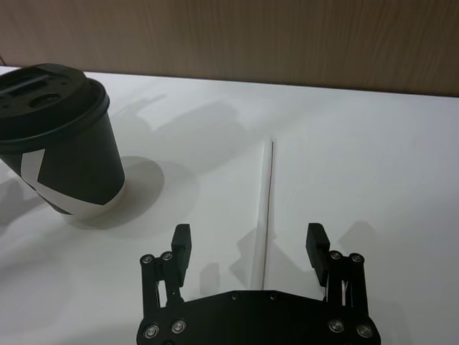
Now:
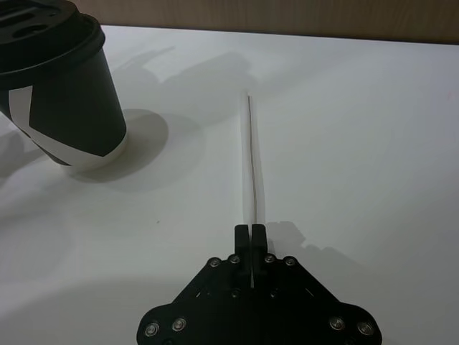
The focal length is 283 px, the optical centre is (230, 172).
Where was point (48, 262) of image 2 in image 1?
[50, 313]
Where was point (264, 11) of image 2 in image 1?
[249, 63]
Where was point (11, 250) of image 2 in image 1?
[12, 302]
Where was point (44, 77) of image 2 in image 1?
[56, 141]
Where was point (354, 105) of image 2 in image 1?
[333, 150]
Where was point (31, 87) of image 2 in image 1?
[43, 150]
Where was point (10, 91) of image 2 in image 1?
[24, 154]
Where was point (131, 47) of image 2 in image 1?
[126, 94]
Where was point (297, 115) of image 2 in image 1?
[282, 161]
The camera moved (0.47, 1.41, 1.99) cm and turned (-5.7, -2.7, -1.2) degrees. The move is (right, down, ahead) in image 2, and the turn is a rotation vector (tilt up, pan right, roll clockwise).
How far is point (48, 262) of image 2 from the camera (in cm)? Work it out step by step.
In image 1: (50, 313)
Lens distortion: small
Corrected for the turn = (50, 313) rotated by (5.7, 2.7, 1.2) degrees = (73, 273)
Shift in x = 73 − 48 = 25 px
Pixels from centre = 73 − 230 = -157 px
Depth = (focal length × move right − pixels from centre × move ahead) ÷ shift = (283 × 0.47 − (-157) × 1.99) ÷ 25 = (133.01 − (-312.43)) ÷ 25 = 445.44 ÷ 25 = 17.8 cm
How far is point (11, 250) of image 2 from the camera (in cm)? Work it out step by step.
In image 1: (12, 302)
Lens distortion: small
Corrected for the turn = (12, 302) rotated by (5.7, 2.7, 1.2) degrees = (38, 262)
Shift in x = 38 − 11 = 27 px
Pixels from centre = 38 − 230 = -192 px
Depth = (focal length × move right − pixels from centre × move ahead) ÷ shift = (283 × 0.47 − (-192) × 1.99) ÷ 27 = (133.01 − (-382.08)) ÷ 27 = 515.09 ÷ 27 = 19.1 cm
